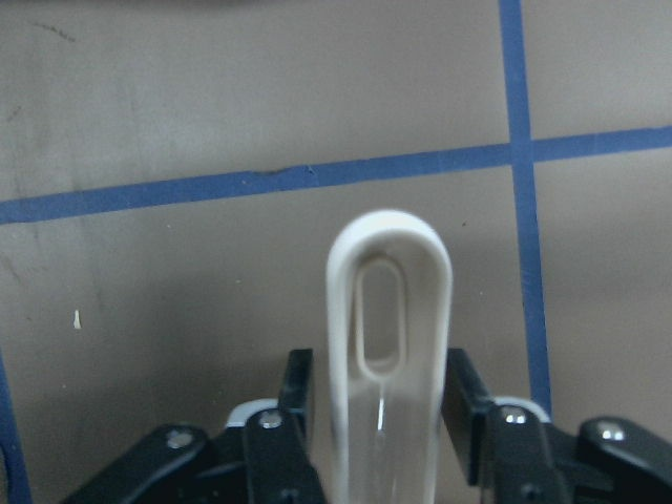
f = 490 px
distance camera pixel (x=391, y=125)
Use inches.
Its depth is about 8.3in.
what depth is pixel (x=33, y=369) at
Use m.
I'd say 0.208m.
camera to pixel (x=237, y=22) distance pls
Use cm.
Looks like 20.2cm.
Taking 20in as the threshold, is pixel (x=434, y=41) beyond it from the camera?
No.
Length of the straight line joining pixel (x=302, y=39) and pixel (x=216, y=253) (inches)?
It comes to 3.8in.
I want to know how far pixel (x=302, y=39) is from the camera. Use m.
Estimated at 0.205m.
